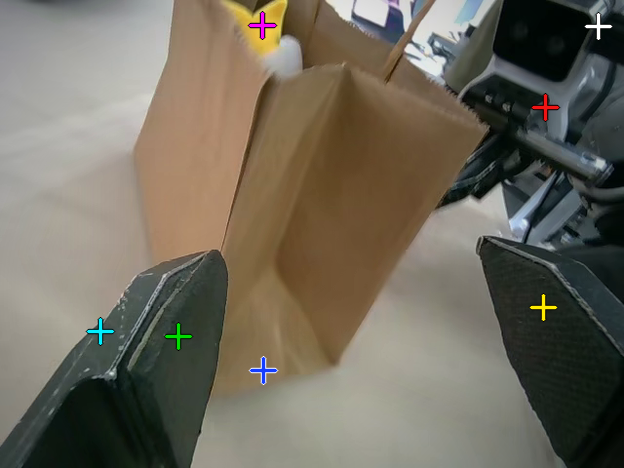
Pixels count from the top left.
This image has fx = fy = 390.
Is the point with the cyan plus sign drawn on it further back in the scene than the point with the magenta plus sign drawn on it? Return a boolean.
false
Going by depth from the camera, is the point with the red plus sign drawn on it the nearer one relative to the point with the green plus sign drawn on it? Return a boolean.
false
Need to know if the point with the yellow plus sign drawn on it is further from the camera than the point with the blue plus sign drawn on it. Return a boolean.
false
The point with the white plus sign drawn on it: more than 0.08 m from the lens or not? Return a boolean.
true
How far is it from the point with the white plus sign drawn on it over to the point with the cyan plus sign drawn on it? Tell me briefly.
About 0.216 m apart.
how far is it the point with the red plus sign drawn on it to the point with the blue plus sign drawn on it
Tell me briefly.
About 0.192 m, straight-line.
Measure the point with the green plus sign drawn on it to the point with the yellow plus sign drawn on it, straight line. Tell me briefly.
roughly 0.068 m
